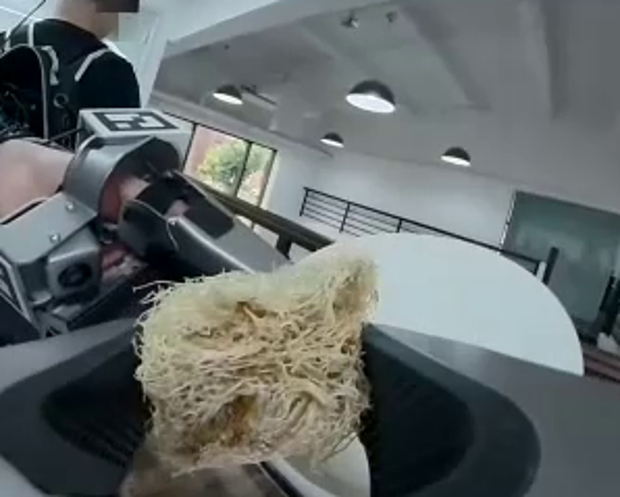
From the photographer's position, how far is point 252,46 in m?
4.546

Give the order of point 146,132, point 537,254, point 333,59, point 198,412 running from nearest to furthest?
point 198,412, point 146,132, point 333,59, point 537,254

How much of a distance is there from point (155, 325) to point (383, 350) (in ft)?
0.194

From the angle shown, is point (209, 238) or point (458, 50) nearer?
point (209, 238)

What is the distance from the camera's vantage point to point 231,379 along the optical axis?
0.079 m

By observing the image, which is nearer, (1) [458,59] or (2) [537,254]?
(1) [458,59]

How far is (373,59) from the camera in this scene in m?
4.301

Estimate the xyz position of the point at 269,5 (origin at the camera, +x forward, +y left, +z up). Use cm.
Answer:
(147.9, 20.1, 141.1)

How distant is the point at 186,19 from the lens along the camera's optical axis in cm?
216.9

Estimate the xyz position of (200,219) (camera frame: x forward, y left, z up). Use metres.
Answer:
(0.165, 0.059, 0.015)

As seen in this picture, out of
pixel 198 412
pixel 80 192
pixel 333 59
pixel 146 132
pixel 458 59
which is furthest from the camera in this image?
pixel 333 59

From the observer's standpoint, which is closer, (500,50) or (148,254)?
(148,254)

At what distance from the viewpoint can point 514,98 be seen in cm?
433.6

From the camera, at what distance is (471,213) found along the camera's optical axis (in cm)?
581.7

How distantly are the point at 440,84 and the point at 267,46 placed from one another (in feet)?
9.707

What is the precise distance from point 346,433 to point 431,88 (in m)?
5.769

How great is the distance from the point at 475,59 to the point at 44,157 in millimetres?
4951

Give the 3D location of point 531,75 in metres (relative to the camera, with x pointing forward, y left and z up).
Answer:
(3.605, -3.214, 2.211)

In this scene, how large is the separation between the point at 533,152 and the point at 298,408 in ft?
21.319

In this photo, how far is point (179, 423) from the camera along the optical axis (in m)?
0.081

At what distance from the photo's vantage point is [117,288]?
158 millimetres

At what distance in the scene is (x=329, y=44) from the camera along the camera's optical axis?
412.4 cm

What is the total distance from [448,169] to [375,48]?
2999 mm
